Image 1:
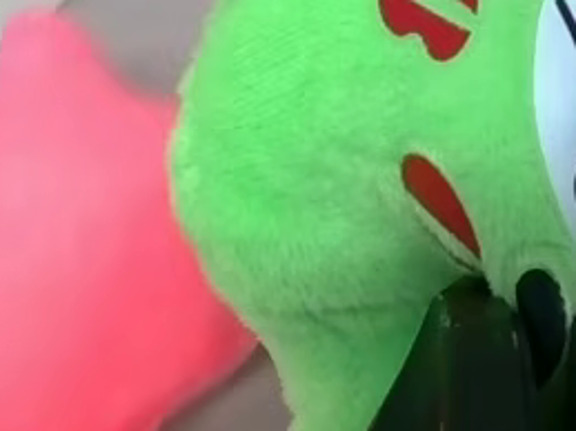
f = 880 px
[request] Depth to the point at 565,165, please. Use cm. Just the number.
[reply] 9.0
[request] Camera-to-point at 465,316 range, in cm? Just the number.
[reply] 8.8
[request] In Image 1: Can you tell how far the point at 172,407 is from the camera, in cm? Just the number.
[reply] 18.4
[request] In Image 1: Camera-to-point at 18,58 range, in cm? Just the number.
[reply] 20.5
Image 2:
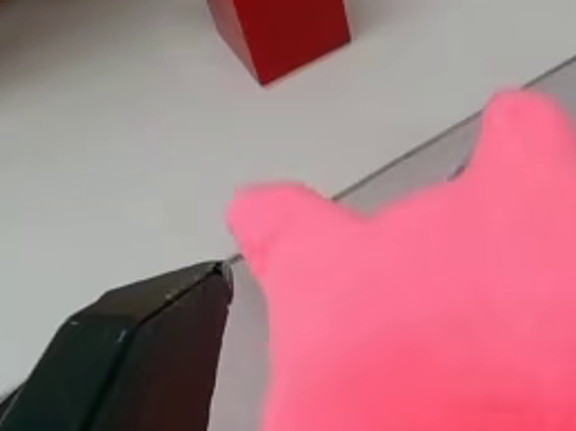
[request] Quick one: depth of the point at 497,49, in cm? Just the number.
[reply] 24.6
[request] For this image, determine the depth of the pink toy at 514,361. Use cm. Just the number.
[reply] 13.6
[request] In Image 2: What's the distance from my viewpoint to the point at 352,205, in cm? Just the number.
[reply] 22.3
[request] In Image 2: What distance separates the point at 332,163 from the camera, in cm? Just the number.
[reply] 23.2
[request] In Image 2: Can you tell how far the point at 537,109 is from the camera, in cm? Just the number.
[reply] 17.7
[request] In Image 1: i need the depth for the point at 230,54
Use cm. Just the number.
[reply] 9.9
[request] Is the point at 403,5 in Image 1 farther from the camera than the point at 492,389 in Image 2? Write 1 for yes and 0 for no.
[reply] 0
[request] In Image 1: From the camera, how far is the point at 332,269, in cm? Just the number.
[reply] 9.6
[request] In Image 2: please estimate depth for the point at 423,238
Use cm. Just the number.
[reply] 15.3
